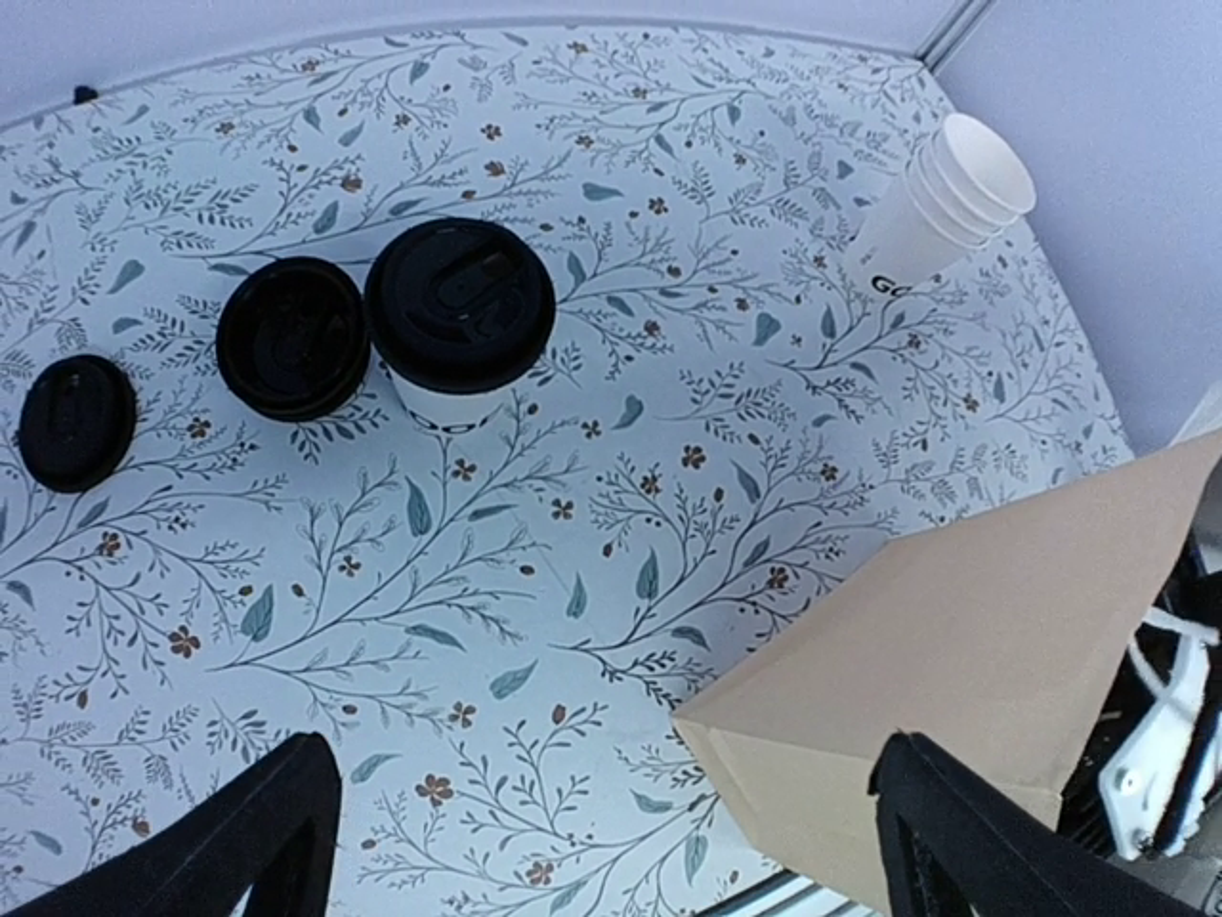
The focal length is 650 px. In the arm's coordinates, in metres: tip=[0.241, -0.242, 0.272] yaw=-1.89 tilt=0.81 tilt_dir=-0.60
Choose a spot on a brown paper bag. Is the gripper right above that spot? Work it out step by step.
Brown paper bag: at (982, 631)
Where the gripper would land: (475, 692)
Gap right in the picture ≈ 0.174 m
Gap up in the picture ≈ 0.021 m
Picture right, in the arm's axes = (cos(yaw), sin(yaw)) = (cos(-1.89), sin(-1.89)) = (-0.314, -0.949)
Picture up, in the arm's axes = (-sin(yaw), cos(yaw)) = (0.949, -0.314)
Move = gap right × picture right + gap up × picture up = 0.174 × (-0.314, -0.949) + 0.021 × (0.949, -0.314) = (-0.035, -0.172) m
New position = tip + move = (0.241, -0.242) + (-0.035, -0.172) = (0.206, -0.414) m
Distance to move = √((-0.035)² + (-0.172)²) = 0.176 m
Lined up (within 0.02 m)? 0.176 ≥ 0.02, so no
